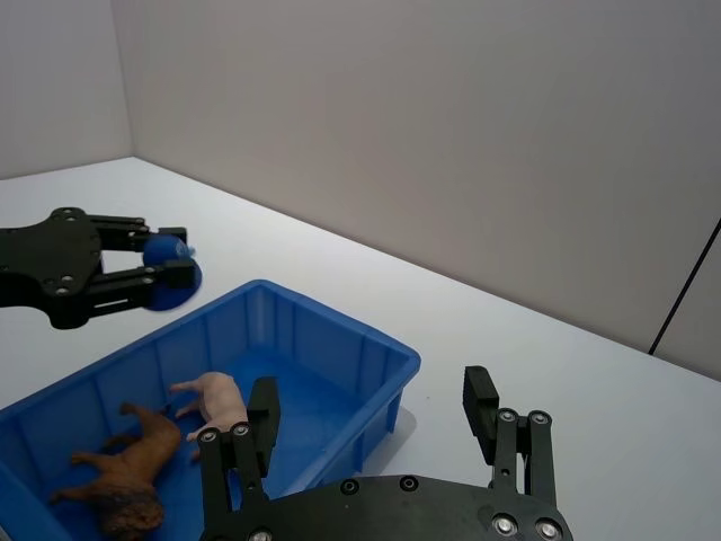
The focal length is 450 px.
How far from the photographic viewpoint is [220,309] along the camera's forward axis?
0.381 m

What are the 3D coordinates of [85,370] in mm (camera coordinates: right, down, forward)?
(-185, 67, 297)

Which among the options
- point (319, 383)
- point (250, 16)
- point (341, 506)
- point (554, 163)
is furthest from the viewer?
point (250, 16)

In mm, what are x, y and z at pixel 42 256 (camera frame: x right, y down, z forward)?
(-178, -8, 248)

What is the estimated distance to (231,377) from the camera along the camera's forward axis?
359 mm

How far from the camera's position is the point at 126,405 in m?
0.320

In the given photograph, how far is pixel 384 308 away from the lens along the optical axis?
1.714ft

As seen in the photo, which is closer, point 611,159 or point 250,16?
point 611,159

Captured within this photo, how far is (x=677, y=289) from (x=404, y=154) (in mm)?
341

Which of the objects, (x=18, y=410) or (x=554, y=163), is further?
(x=554, y=163)

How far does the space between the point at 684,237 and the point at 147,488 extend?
0.507 meters

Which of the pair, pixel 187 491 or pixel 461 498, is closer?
pixel 461 498

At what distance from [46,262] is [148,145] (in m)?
0.730

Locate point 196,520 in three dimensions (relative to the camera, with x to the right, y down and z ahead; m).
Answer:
(-0.105, 0.161, 0.285)

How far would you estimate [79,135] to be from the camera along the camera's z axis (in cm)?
79.7

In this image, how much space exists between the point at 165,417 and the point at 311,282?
0.870ft

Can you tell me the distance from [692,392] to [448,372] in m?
0.245

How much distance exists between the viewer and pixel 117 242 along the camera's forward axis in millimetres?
301

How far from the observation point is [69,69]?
0.738 m

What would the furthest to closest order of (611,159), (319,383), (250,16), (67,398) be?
(250,16)
(611,159)
(319,383)
(67,398)

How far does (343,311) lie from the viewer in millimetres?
514

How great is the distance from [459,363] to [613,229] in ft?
0.718

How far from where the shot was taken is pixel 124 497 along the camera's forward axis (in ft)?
0.821
